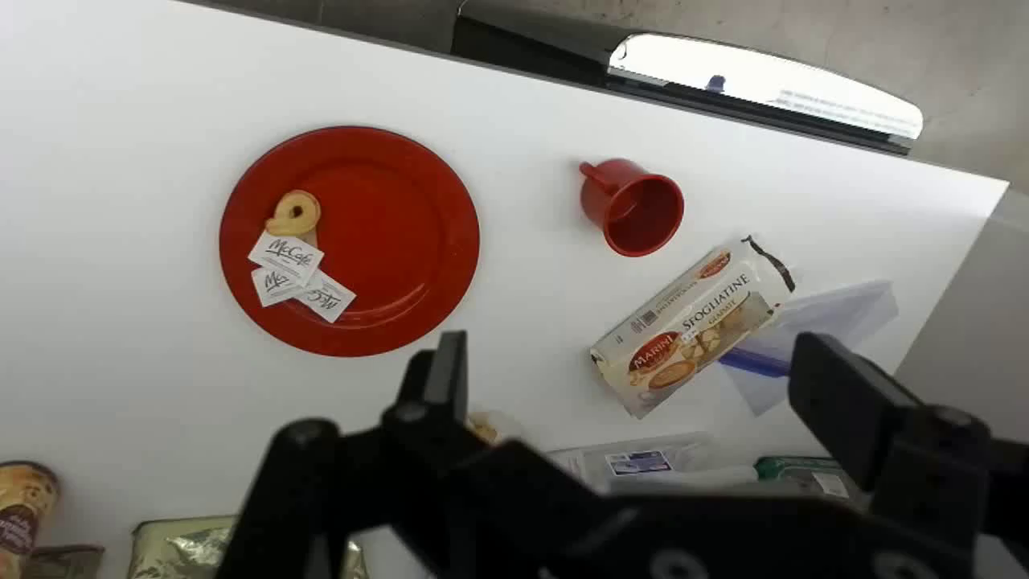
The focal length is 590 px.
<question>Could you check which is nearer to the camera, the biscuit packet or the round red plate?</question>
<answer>the round red plate</answer>
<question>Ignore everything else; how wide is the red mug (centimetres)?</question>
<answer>~10.9 centimeters</answer>
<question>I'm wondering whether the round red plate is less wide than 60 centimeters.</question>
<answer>yes</answer>
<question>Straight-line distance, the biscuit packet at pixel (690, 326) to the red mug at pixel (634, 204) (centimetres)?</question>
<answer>~18.0 centimeters</answer>
